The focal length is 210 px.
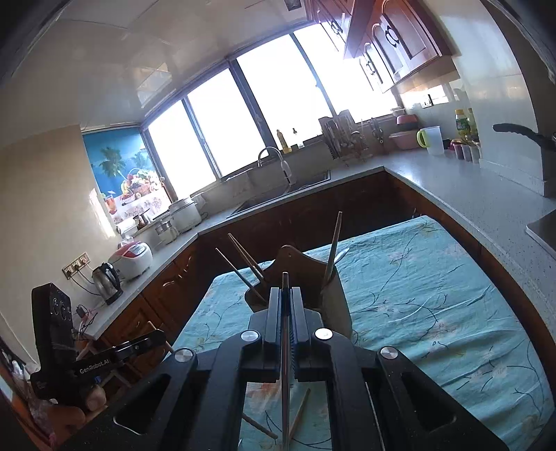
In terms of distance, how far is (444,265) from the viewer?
1.177 ft

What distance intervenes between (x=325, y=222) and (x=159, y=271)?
1.099m

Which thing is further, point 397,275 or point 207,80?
point 207,80

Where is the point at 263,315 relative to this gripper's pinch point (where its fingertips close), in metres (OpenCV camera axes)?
(-0.009, -0.003, -0.041)

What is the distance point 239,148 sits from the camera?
197.5cm

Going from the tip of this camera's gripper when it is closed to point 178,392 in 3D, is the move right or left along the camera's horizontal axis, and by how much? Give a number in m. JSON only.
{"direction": "left", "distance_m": 0.031}

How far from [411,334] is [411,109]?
73.40 inches

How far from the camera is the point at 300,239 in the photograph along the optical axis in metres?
1.445

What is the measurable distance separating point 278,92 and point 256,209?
119.8 cm

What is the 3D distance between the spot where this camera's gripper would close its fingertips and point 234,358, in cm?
7.2

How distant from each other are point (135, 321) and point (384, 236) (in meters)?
1.223

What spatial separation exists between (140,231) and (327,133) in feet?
5.791

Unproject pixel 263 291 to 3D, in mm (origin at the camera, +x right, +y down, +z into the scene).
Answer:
(-33, 92, 364)

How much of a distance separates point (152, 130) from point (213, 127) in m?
0.893

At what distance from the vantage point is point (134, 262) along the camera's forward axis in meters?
1.107

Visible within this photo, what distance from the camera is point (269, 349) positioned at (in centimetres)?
6.8

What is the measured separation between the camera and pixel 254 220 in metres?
1.453

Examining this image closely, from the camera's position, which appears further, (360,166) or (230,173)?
(230,173)

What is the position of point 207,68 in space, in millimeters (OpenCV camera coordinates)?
(-766, -1734, 1564)

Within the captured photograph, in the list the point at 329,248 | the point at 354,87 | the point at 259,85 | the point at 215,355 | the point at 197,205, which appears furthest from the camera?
the point at 197,205

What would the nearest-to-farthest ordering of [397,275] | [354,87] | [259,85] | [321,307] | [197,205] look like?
[321,307] < [397,275] < [354,87] < [259,85] < [197,205]

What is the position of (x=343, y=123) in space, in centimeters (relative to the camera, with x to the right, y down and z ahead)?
(45.2, -85.5, 138.9)

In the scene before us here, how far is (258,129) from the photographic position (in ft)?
6.039

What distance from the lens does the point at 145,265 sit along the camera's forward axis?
3.966ft

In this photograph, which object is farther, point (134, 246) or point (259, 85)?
point (259, 85)

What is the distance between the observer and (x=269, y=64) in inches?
60.40

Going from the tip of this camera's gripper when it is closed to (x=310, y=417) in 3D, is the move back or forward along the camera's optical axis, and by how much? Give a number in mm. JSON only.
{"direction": "forward", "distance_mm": 95}
